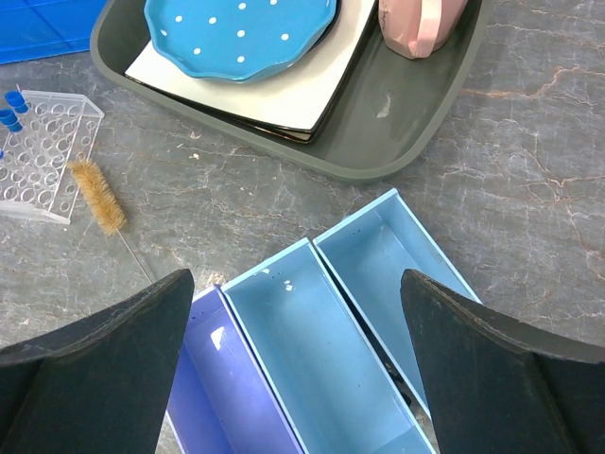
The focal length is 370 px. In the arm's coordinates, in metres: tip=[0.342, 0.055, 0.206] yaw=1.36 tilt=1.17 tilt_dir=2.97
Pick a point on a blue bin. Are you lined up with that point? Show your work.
Blue bin: pixel (381, 241)
Spot straight below the gripper: (319, 314)
Gap right in the image ≈ 0.058 m
Gap up in the image ≈ 0.064 m
Image right, in the arm's axes = (cos(yaw), sin(yaw)) = (cos(1.36), sin(1.36)) = (0.209, 0.978)
Image up, in the arm's axes = (-sin(yaw), cos(yaw)) = (-0.978, 0.209)
Move = gap right × image right + gap up × image up = 0.058 × (0.209, 0.978) + 0.064 × (-0.978, 0.209) = (-0.050, 0.070) m
New position = tip + move = (0.342, 0.055) + (-0.050, 0.070) = (0.292, 0.125) m
Length of the move = √((-0.050)² + 0.070²) = 0.086 m
Lined up (within 0.02 m)? 0.086 ≥ 0.02, so no
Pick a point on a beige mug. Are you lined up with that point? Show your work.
Beige mug: pixel (429, 28)
Spot straight below the gripper: (319, 314)
Gap right in the image ≈ 0.095 m
Gap up in the image ≈ 0.209 m
Image right, in the arm's axes = (cos(yaw), sin(yaw)) = (cos(1.36), sin(1.36)) = (0.209, 0.978)
Image up, in the arm's axes = (-sin(yaw), cos(yaw)) = (-0.978, 0.209)
Move = gap right × image right + gap up × image up = 0.095 × (0.209, 0.978) + 0.209 × (-0.978, 0.209) = (-0.185, 0.137) m
New position = tip + move = (0.342, 0.055) + (-0.185, 0.137) = (0.157, 0.192) m
Length of the move = √((-0.185)² + 0.137²) = 0.230 m
Lined up (within 0.02 m)? 0.230 ≥ 0.02, so no
